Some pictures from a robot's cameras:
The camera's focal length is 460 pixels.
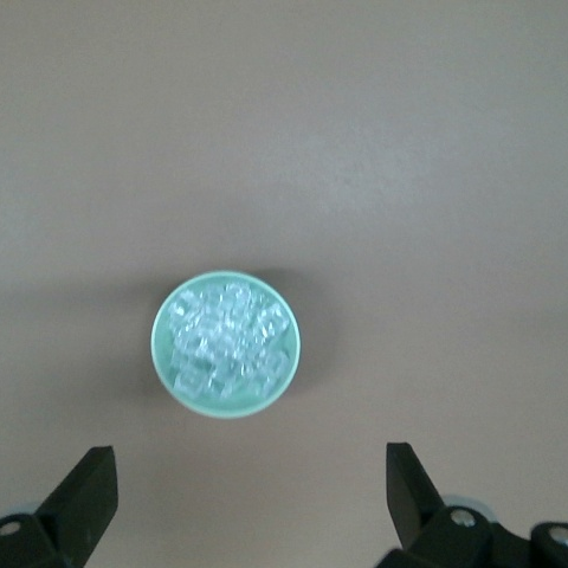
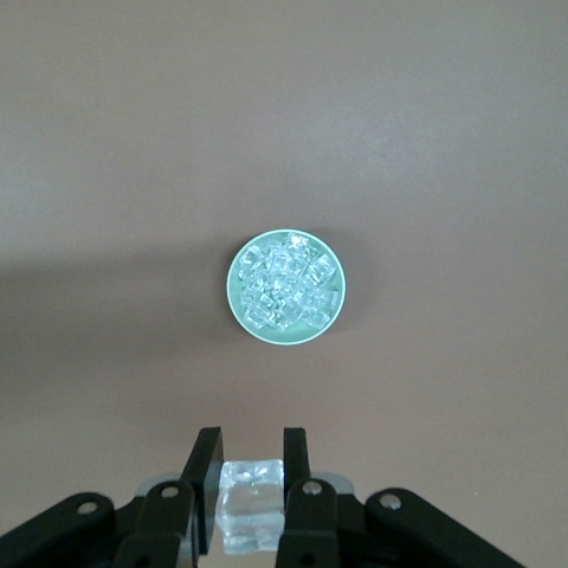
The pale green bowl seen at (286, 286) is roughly 13.6 cm across.
